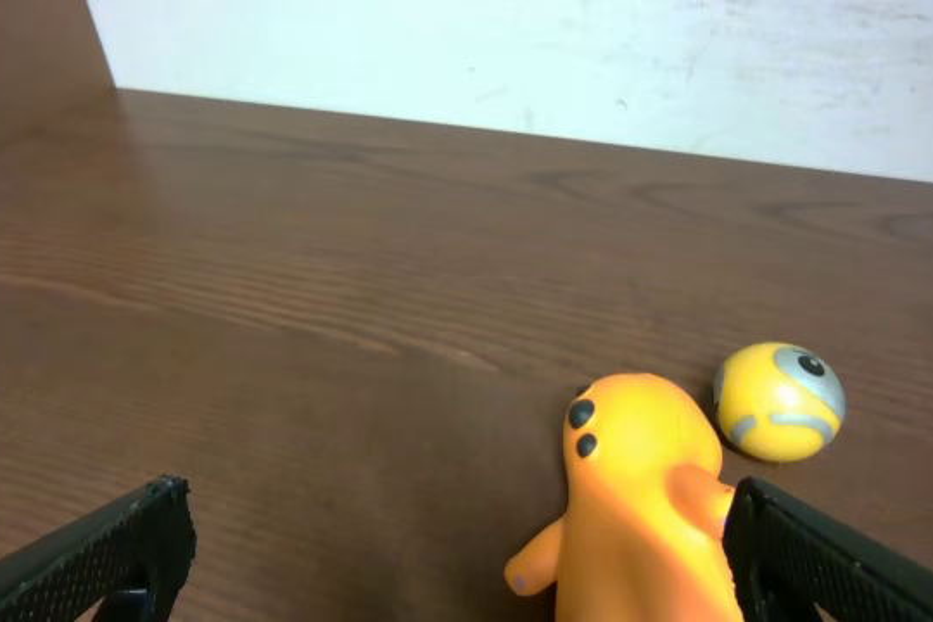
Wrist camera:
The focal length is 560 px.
**Relative to where the hand is now, is the yellow ball at column 780, row 394 left or right?
A) left B) right**
B

**how far is the orange toy at column 629, row 552 off the gripper centerline, left or right?
A) left 6 centimeters B) right 6 centimeters**
B

**How far forward along the approach axis does the orange toy at column 629, row 552 sit relative to the gripper's fingertips?
A) 12 centimeters B) 6 centimeters C) 22 centimeters**
B

**In the wrist-mounted camera's picture, how far above or below the tool's aim does the orange toy at column 629, row 552 appear?
A) up 8 centimeters B) down 8 centimeters**
B

**Given the gripper's current pointing direction, how far ahead of the fingertips is the yellow ball at column 780, row 394?
A) 54 centimeters B) 14 centimeters C) 28 centimeters D) 7 centimeters**
B

